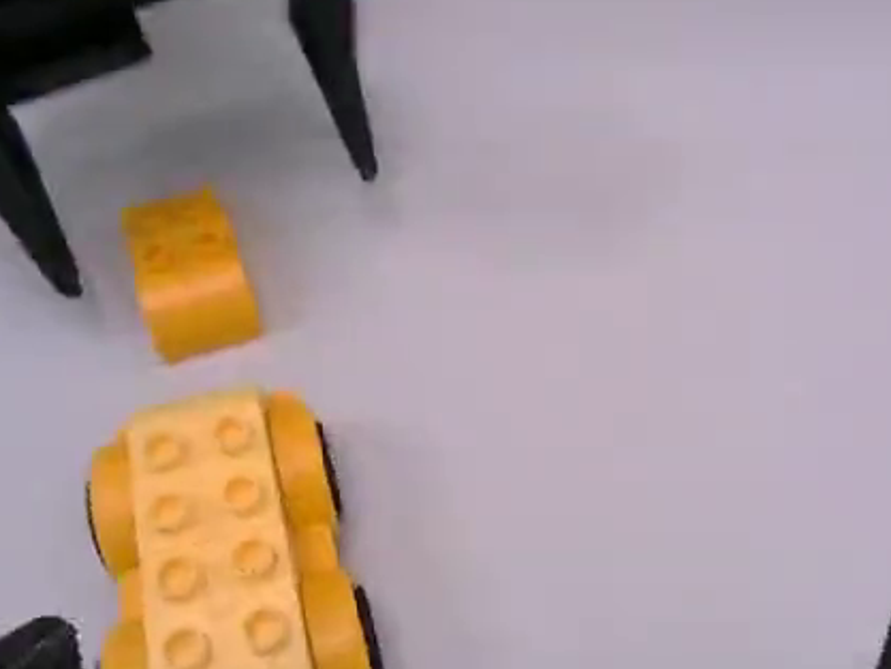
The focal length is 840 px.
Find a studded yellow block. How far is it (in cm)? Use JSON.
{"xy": [199, 306], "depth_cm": 25.0}
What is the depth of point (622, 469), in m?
0.245
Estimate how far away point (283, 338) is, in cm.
26.4
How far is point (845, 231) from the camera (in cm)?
30.6
